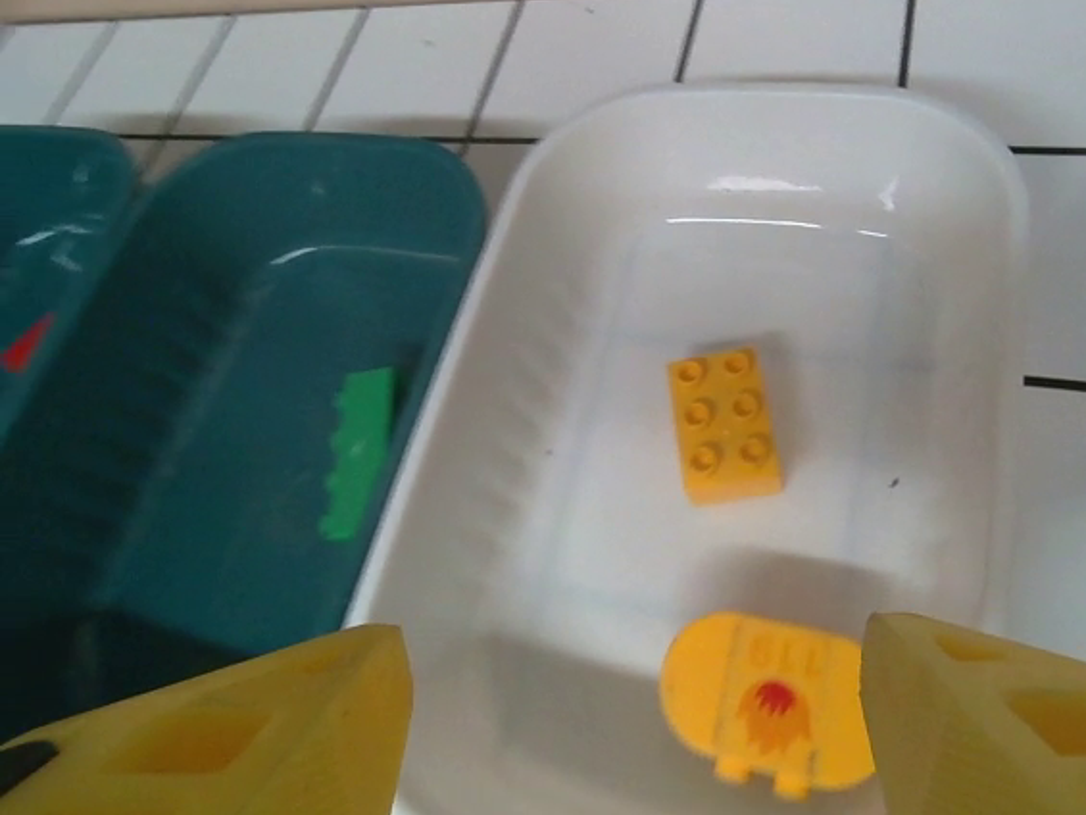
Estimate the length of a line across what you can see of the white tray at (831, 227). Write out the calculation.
Physical span ≈ 16.1 cm
Opposite edges: (411, 451), (1004, 475)
Apparent span = √((1004 - 411)² + (475 - 451)²) = 593 px
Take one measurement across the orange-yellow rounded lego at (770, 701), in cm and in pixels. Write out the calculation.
Physical span ≈ 3.8 cm
Opposite edges: (757, 771), (786, 624)
Apparent span = √((786 - 757)² + (771 - 624)²) = 150 px
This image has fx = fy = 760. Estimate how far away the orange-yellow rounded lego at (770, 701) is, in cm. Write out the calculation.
Depth = focal length × physical span / apparent span = 760 × 3.8 / 150 = 19.3 cm
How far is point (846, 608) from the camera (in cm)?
23.8
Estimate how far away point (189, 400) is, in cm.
33.3
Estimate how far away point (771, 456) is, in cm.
24.5
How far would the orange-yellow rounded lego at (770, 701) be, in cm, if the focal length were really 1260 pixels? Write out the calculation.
Depth = focal length × physical span / apparent span = 1260 × 3.8 / 150 = 31.9 cm
